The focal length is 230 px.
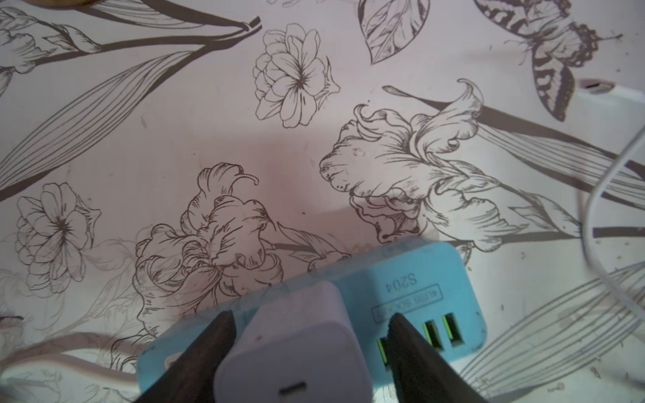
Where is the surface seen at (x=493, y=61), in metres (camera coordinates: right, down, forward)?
(0.117, -0.082, 0.144)

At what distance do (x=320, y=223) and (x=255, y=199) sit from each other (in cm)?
4.3

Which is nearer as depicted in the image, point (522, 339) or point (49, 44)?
point (522, 339)

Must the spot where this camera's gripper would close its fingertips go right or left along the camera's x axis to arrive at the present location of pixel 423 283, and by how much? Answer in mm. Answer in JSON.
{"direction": "right", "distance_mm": 51}

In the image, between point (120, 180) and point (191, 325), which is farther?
point (120, 180)

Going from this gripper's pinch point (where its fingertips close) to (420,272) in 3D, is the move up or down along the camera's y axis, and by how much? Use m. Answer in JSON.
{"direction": "up", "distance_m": 0.018}

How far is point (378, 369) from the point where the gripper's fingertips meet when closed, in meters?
0.037

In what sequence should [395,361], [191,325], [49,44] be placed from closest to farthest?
[395,361]
[191,325]
[49,44]

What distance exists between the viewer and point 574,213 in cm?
13.4

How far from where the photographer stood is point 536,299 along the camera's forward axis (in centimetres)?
13.0

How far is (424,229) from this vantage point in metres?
0.136

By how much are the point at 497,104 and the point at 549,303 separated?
0.114 m

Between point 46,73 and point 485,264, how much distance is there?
1.002ft

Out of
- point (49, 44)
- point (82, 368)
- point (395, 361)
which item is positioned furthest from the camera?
point (49, 44)

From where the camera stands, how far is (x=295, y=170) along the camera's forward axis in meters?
0.141

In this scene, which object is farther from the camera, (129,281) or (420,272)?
(129,281)

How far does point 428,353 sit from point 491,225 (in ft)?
0.332

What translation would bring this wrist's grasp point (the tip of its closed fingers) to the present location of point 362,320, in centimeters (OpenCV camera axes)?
(2.3, 0.2, 0.8)

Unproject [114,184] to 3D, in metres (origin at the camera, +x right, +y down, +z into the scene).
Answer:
(-0.126, -0.008, 0.144)

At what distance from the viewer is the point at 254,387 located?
62mm

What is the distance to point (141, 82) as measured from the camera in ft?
0.492

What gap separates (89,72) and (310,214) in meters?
0.174

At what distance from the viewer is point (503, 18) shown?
147 mm

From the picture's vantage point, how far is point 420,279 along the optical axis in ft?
0.340

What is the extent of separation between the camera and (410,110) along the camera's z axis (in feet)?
0.469

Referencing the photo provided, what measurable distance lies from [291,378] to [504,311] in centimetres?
13.6

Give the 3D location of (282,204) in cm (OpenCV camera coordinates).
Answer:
(-1.8, 0.4, 14.0)
